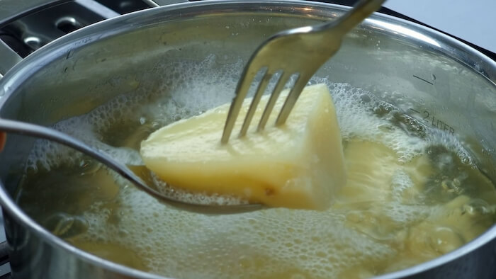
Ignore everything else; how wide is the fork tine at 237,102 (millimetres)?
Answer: 4 millimetres.
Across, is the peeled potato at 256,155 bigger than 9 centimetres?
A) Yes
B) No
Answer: B
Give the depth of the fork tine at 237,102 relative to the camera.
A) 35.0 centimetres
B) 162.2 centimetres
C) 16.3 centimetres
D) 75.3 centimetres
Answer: A
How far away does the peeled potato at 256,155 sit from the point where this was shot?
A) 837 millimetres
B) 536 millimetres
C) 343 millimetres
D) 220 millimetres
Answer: C
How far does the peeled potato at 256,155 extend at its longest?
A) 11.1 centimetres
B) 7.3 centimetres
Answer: B
